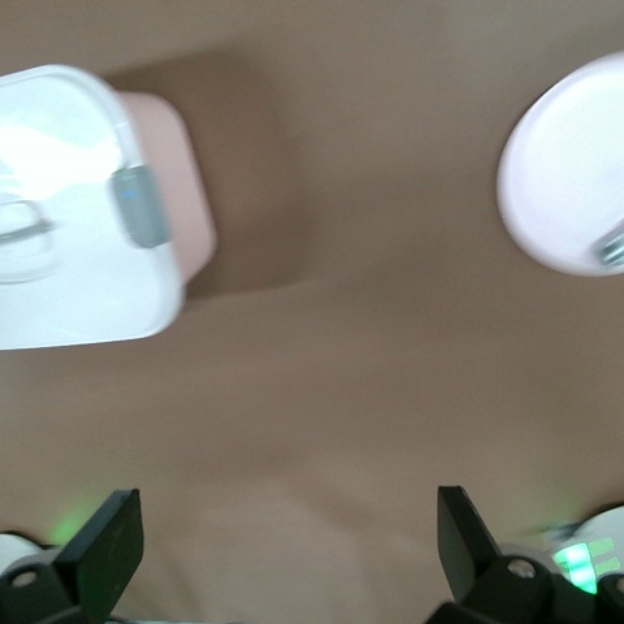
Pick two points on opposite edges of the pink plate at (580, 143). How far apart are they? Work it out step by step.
Physical size ≈ 19.1 cm
Edges: (616, 53), (616, 273)
Apparent size = 273 - 53 = 220 px
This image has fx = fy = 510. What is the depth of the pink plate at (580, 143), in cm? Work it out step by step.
Depth = focal length · physical size / apparent size = 510 · 19.1 / 220 = 44.3 cm
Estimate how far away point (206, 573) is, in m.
0.858
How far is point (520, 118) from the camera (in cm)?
45.2
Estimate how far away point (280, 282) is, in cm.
58.5
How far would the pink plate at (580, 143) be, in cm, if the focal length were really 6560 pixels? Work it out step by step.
Depth = focal length · physical size / apparent size = 6560 · 19.1 / 220 = 569.5 cm
